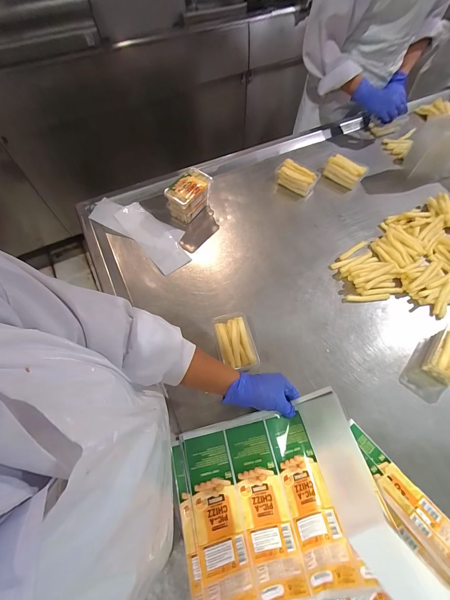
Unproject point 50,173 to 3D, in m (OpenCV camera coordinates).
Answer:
(-0.816, -0.591, 1.225)

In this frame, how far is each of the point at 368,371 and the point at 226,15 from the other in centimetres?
133.5

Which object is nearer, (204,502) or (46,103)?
(204,502)

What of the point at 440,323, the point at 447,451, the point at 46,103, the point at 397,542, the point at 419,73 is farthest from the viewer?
the point at 419,73

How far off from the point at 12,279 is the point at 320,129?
0.992 m

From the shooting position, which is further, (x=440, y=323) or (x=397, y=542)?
(x=440, y=323)

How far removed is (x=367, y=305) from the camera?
1.955 ft

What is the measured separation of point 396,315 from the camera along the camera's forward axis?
589 millimetres

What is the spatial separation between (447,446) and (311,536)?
11.44 inches

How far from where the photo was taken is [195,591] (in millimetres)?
357

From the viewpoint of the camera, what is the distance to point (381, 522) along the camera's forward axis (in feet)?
1.148

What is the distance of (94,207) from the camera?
2.273 ft

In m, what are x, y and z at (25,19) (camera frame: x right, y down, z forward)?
(-0.636, -0.893, 0.833)

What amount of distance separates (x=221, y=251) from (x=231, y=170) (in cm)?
31.0

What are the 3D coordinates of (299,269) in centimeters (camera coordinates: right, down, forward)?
(18.5, -7.6, 65.0)

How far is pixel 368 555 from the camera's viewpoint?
1.180ft

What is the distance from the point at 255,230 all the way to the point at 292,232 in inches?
3.96

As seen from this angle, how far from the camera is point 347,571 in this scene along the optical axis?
0.366 m

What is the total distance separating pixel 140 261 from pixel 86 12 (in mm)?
813

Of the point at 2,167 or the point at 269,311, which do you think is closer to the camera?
the point at 269,311

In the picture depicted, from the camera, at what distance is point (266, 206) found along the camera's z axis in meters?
0.768

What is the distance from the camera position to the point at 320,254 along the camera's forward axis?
2.206 feet

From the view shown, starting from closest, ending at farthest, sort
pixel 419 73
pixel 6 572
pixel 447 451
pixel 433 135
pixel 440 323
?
pixel 6 572 < pixel 447 451 < pixel 440 323 < pixel 433 135 < pixel 419 73
